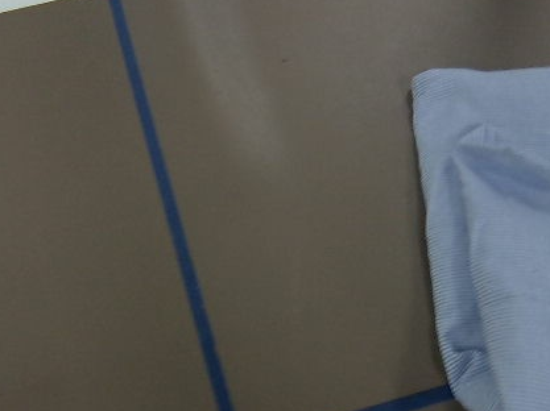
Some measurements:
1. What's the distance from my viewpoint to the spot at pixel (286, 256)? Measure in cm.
about 43.5 centimeters
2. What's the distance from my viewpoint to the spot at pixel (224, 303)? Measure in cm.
about 42.1 centimeters
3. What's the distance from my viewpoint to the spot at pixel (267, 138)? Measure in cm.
about 47.5 centimeters
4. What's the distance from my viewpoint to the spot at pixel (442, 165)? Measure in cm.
about 46.3 centimeters
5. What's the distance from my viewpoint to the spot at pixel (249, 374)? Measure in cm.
about 40.1 centimeters
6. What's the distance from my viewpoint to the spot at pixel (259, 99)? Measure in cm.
about 49.0 centimeters
